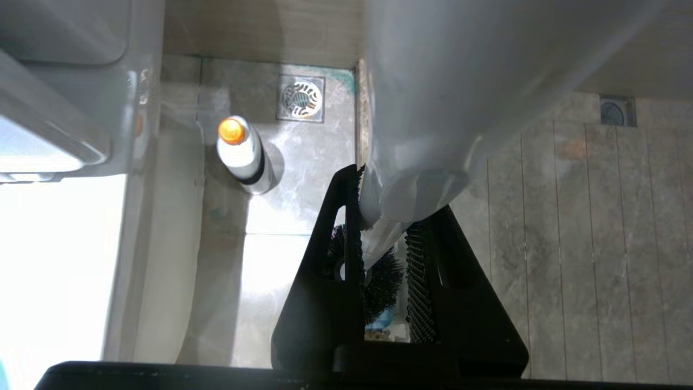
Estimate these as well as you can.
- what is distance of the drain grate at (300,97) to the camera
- I'd estimate 75.6 centimetres.
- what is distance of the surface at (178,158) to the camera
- I'd estimate 58.0 centimetres.
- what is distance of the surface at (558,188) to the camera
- I'd estimate 79.0 centimetres.
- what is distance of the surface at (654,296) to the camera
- I'd estimate 77.7 centimetres.
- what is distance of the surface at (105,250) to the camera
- I'd estimate 28.0 centimetres.
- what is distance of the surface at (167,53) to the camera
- I'd estimate 72.0 centimetres.
